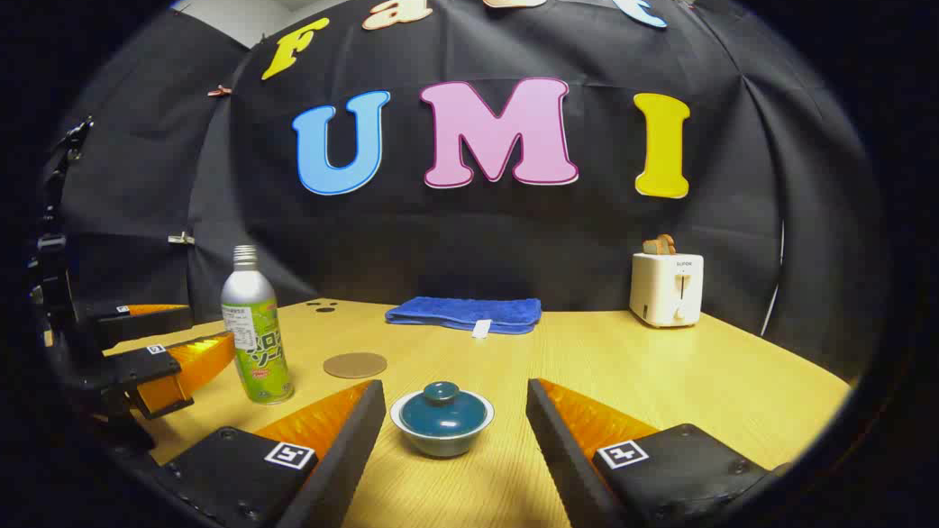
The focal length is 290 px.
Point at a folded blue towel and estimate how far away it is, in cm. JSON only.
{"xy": [463, 314], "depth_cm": 66.3}
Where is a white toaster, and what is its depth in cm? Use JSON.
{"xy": [667, 289], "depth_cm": 45.8}
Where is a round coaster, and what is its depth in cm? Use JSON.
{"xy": [355, 365], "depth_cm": 38.8}
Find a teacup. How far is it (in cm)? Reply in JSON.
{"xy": [442, 423], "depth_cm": 17.4}
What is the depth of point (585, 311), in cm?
71.6
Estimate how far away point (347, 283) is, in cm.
84.4
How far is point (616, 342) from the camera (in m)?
0.446
